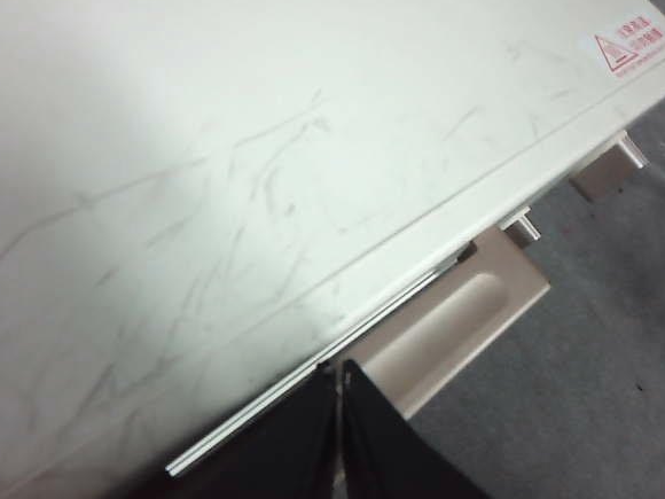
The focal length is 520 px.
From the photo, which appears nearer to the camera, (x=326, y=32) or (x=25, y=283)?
(x=25, y=283)

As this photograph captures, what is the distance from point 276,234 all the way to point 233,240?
1.1cm

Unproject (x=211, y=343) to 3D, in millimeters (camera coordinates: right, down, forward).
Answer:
(-26, 21, 114)

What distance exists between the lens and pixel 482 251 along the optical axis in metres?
0.163

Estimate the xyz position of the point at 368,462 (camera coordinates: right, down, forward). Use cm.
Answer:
(0.5, 3.2, 7.9)

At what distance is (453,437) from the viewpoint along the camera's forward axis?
1.104ft

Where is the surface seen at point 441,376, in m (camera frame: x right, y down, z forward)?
(0.029, 0.034, 0.140)

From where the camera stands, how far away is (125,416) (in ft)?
0.340

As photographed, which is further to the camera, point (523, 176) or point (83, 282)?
point (523, 176)

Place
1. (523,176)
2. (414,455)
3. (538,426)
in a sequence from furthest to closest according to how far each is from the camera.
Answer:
(538,426), (523,176), (414,455)

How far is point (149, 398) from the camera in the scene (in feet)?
0.349

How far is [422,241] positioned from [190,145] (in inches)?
2.59

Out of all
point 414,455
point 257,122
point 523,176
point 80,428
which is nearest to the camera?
point 414,455

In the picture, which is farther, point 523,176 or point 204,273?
point 523,176

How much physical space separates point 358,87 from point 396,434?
0.353 ft

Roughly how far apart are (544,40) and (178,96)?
0.451 ft

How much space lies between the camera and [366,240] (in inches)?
5.37

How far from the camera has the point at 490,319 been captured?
0.152 m

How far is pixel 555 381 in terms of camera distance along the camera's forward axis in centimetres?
37.6

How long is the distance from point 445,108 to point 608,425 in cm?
31.4

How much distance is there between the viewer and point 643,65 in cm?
20.7

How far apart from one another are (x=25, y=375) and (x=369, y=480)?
0.070 m

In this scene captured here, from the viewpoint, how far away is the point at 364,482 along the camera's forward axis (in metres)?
0.083
